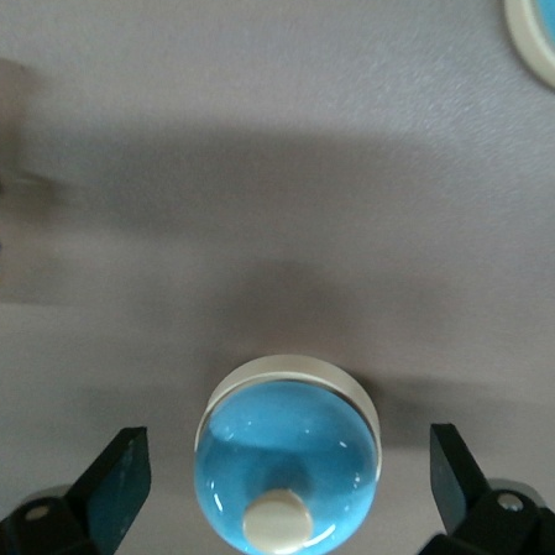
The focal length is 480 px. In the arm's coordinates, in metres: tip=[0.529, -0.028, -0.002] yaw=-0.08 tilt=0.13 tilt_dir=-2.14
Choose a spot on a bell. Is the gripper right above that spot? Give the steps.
Bell: at (286, 464)
Going straight down, the gripper lands at: (288, 434)
Error right in the image ~ 0.002 m
Error up in the image ~ 0.007 m, after correcting for the viewing angle (in raw pixels, the point is below the landing spot)
Image right, in the arm's axes = (cos(yaw), sin(yaw)) = (cos(-0.08), sin(-0.08)) = (0.997, -0.080)
Image up, in the arm's axes = (-sin(yaw), cos(yaw)) = (0.080, 0.997)
Move = error right * image right + error up * image up = 0.002 * (0.997, -0.080) + 0.007 * (0.080, 0.997) = (0.003, 0.007) m
Goal = tip + move = (0.529, -0.028) + (0.003, 0.007) = (0.532, -0.021) m
Distance to move = sqrt(0.003**2 + 0.007**2) = 0.008 m
Lined up (within 0.02 m)? 0.008 < 0.02, so yes
